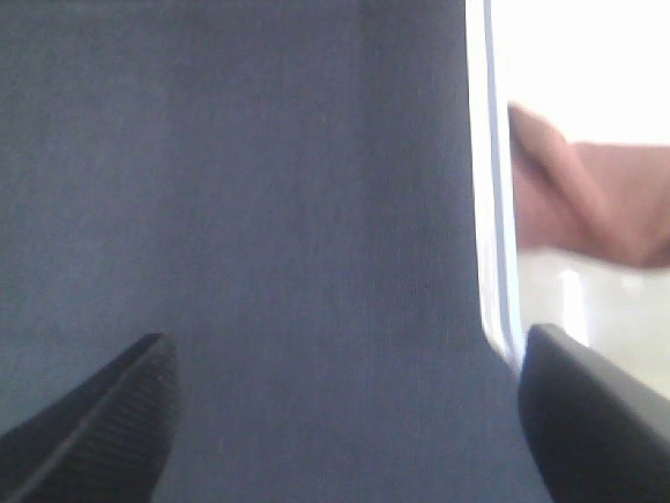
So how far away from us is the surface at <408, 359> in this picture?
0.432 metres
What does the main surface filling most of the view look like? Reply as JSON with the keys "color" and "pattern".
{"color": "dark blue-grey", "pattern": "mostly plain"}
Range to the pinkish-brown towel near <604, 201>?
0.422 metres
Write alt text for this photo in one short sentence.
A blurry close-up of a dark, plain surface with a pale strip along its right side and a pinkish-brown item beyond it.
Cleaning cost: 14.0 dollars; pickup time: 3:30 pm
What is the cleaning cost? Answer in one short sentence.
The cleaning cost is 14.0 dollars.
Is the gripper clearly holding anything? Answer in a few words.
Nothing clearly held
